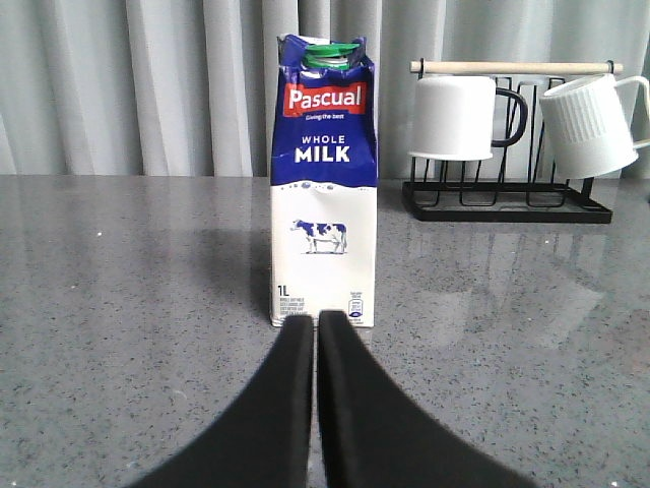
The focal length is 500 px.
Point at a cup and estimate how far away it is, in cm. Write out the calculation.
Position in the image: (587, 131)
Edges: (591, 76), (607, 172)
Apparent size = √((607 − 591)² + (172 − 76)²) = 97 px
Actual size ≈ 10.4 cm
Distance from the camera = focal length × actual size ÷ apparent size = 500 × 10.4 ÷ 97 = 53.6 cm
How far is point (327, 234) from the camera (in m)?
0.341
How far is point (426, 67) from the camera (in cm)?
59.0
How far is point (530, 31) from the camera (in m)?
0.728
